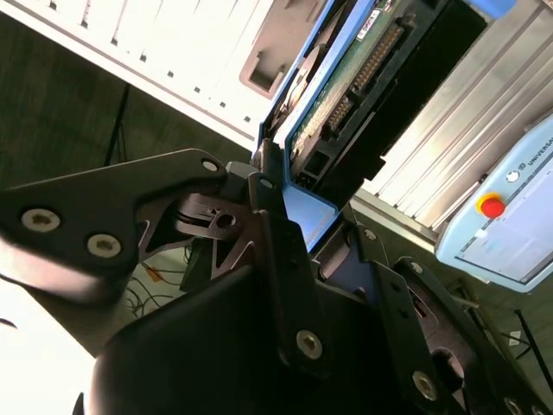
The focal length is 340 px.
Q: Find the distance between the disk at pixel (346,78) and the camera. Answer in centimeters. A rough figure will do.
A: 12 cm
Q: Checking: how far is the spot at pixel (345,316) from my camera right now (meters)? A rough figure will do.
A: 0.09 m
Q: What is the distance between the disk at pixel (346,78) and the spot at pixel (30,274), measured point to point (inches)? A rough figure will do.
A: 4 in
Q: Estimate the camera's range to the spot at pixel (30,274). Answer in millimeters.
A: 63 mm
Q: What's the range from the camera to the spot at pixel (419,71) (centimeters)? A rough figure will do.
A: 11 cm
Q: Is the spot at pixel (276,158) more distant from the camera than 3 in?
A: yes
